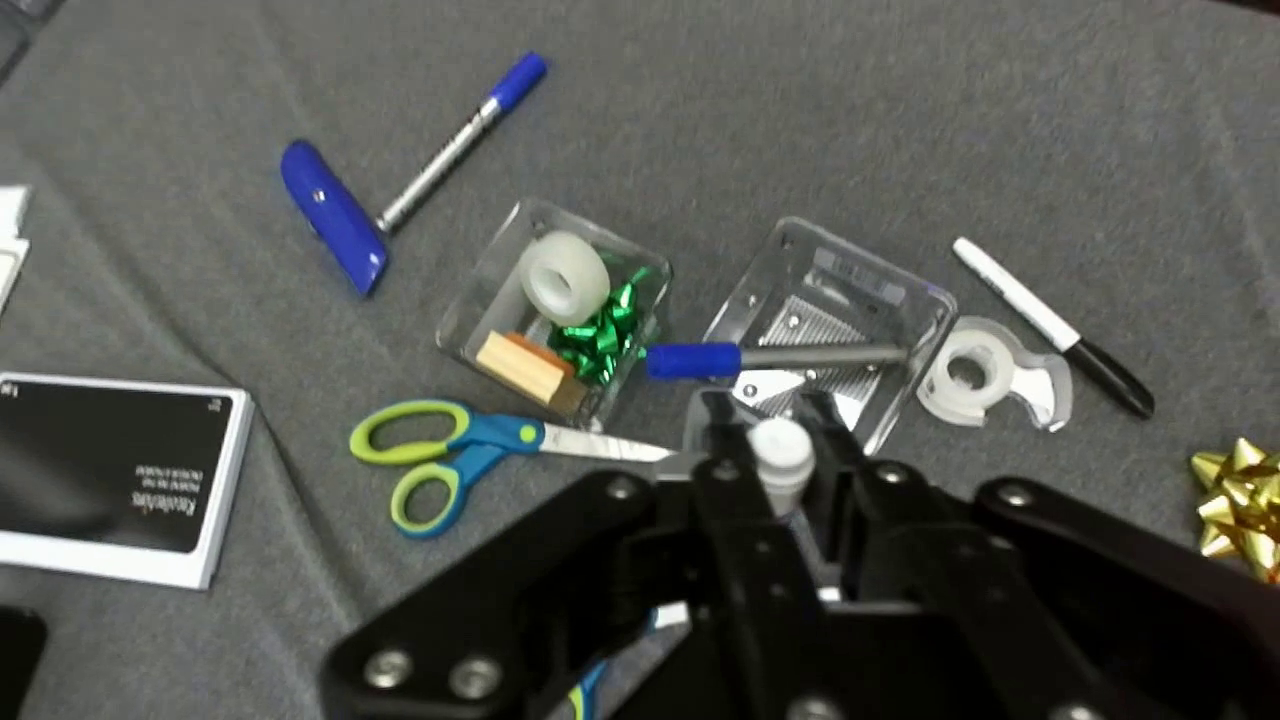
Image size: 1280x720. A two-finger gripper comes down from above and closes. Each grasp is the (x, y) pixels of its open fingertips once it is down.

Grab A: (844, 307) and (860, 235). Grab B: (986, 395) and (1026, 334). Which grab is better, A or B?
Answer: A

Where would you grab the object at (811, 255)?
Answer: [[870, 315], [909, 253]]

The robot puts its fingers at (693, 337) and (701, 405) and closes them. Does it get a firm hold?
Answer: Yes

